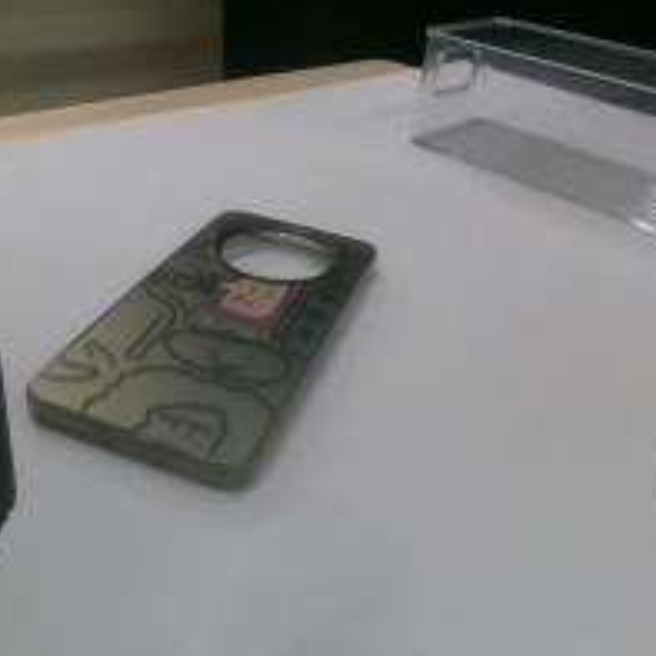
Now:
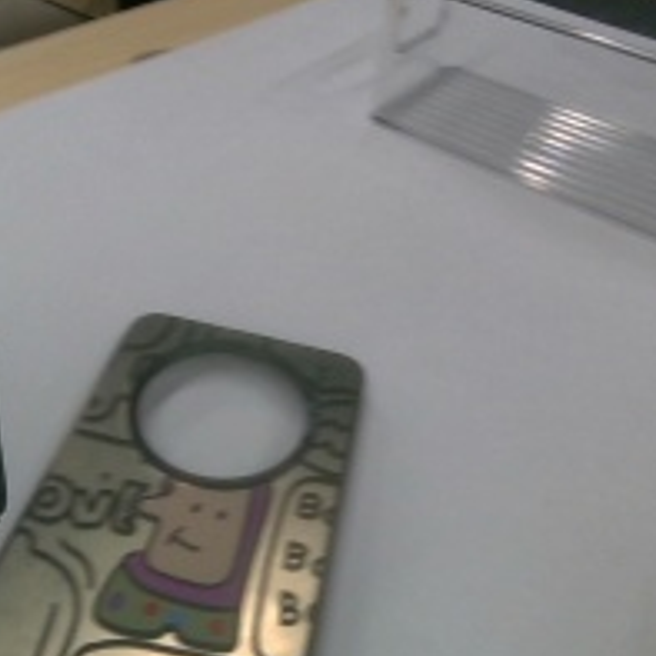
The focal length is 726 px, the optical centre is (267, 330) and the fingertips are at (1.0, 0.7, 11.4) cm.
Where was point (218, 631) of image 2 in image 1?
[260, 335]
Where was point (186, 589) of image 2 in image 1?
[242, 317]
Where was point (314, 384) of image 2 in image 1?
[340, 250]
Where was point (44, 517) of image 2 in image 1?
[158, 282]
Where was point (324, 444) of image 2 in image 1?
[342, 274]
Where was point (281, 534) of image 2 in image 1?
[306, 306]
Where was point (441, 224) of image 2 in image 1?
[453, 198]
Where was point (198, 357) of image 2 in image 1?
[263, 232]
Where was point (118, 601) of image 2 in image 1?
[199, 316]
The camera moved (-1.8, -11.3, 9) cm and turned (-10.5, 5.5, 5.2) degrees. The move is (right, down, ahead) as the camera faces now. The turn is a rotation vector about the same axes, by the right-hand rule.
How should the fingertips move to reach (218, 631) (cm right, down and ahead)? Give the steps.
Same point in image 1: (260, 335)
Lens distortion: small
With the camera's turn undone = (260, 335) rotated by (10.5, -5.5, -5.2) degrees = (184, 204)
Shift in y = 204 − 631 = -427 px
Pixels from centre = 204 − 330 = -126 px
Depth = (focal length × move down − pixels from centre × move ahead) ÷ shift = (726 × (-11.3) − (-126) × 9) ÷ (-427) = (-8203.8 − (-1134)) ÷ (-427) = -7069.8 ÷ (-427) = 16.6 cm
Right of the camera = (x − centre x) × depth ÷ focal length = (218 − 267) × 16.6 ÷ 726 = -1.1 cm
Down from the camera = (y − centre y) × depth ÷ focal length = (631 − 330) × 16.6 ÷ 726 = 6.9 cm
From the fingertips = (right, down, depth) − fingertips = (-1.1, 6.9, 16.6) − (1.0, 0.7, 11.4) = (-2.1, 6.2, 5.2) cm
Would the fingertips close on that exact spot? no
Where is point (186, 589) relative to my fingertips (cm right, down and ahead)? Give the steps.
Same point in image 1: (242, 317)
Lens distortion: small
With the camera's turn undone = (242, 317) rotated by (10.5, -5.5, -5.2) degrees = (163, 187)
Shift in y = 187 − 589 = -402 px
Pixels from centre = 187 − 330 = -143 px
Depth = (focal length × move down − pixels from centre × move ahead) ÷ shift = (726 × (-11.3) − (-143) × 9) ÷ (-402) = (-8203.8 − (-1287)) ÷ (-402) = -6916.8 ÷ (-402) = 17.2 cm
Right of the camera = (x − centre x) × depth ÷ focal length = (186 − 267) × 17.2 ÷ 726 = -1.9 cm
Down from the camera = (y − centre y) × depth ÷ focal length = (589 − 330) × 17.2 ÷ 726 = 6.1 cm
From the fingertips = (right, down, depth) − fingertips = (-1.9, 6.1, 17.2) − (1.0, 0.7, 11.4) = (-2.9, 5.4, 5.8) cm
Would the fingertips close on that exact spot? no
